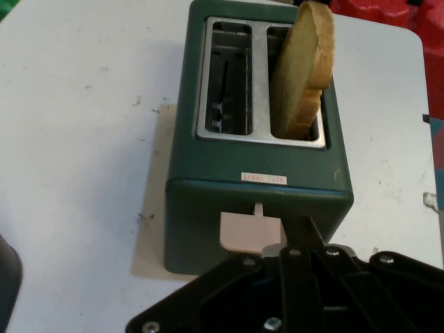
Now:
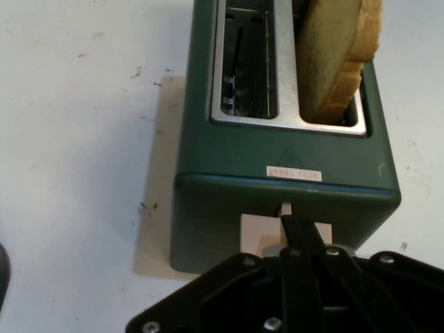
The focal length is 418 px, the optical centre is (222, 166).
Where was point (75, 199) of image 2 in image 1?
[81, 211]
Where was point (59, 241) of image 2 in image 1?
[66, 248]
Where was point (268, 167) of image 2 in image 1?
[242, 173]
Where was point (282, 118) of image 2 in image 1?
[256, 134]
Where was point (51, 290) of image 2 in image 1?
[59, 290]
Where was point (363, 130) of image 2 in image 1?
[323, 144]
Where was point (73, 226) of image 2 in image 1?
[79, 235]
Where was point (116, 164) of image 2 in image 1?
[118, 181]
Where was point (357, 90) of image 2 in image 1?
[318, 112]
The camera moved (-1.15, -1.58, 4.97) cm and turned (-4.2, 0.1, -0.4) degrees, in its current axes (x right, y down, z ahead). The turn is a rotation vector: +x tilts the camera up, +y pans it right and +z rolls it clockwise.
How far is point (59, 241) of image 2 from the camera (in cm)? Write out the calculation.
Same point in image 1: (66, 248)
Lens distortion: small
With the camera's turn undone = (66, 248) rotated by (4.2, -0.1, 0.4) degrees = (67, 216)
Shift in y = 216 - 241 = -25 px
Pixels from centre = 216 - 166 = 50 px
Depth = (focal length * move down - pixels from centre * move ahead) / shift = (418 * (-1.58) - 50 * 4.97) / (-25) = (-660.44 - 248.5) / (-25) = -908.94 / (-25) = 36.4 cm
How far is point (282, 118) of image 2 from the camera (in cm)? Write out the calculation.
Same point in image 1: (256, 134)
Lens distortion: small
With the camera's turn undone = (256, 134) rotated by (4.2, -0.1, 0.4) degrees = (256, 103)
Shift in x = 256 - 282 = -26 px
Pixels from centre = 256 - 222 = 34 px
Depth = (focal length * move right - pixels from centre * move ahead) / shift = (418 * (-1.15) - 34 * 4.97) / (-26) = (-480.7 - 168.98) / (-26) = -649.68 / (-26) = 25.0 cm
